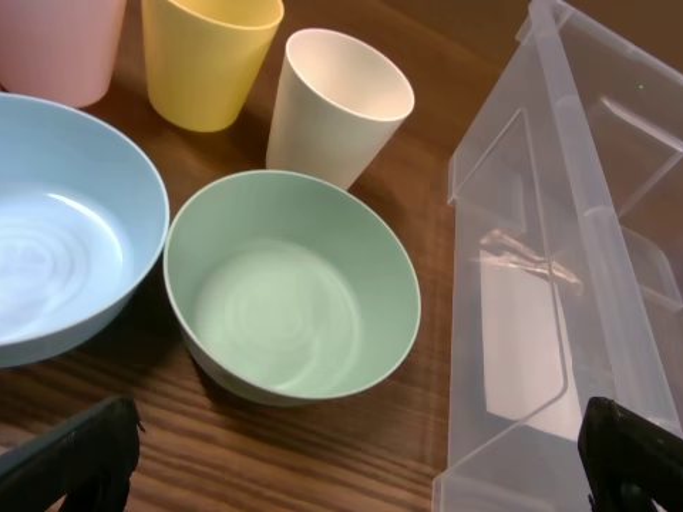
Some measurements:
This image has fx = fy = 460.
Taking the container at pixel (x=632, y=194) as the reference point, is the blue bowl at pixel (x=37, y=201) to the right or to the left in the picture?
left

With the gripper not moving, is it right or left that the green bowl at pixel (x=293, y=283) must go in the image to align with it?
right

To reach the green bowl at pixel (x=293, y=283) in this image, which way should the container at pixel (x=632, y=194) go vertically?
down

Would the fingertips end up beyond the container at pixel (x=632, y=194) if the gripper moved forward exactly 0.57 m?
yes

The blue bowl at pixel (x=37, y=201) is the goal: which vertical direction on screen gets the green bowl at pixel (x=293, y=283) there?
up

